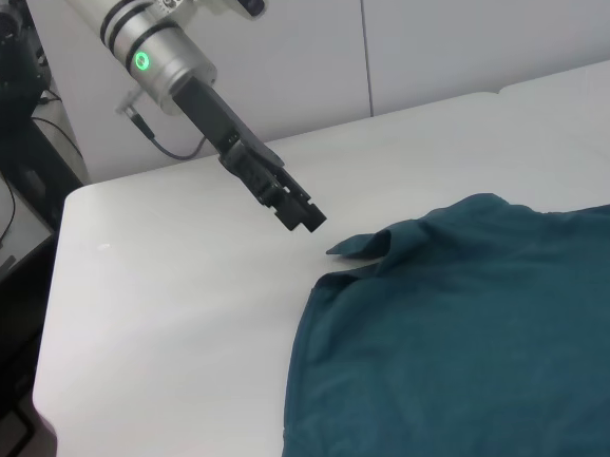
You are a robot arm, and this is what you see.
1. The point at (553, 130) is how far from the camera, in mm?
Roughly 759 mm.
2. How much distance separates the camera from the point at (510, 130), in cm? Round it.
Roughly 78 cm.
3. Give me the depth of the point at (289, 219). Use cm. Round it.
Roughly 45 cm.
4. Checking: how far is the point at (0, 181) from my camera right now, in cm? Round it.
Roughly 161 cm.
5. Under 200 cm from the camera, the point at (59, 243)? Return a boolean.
True
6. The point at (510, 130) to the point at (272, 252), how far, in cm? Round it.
Roughly 35 cm.
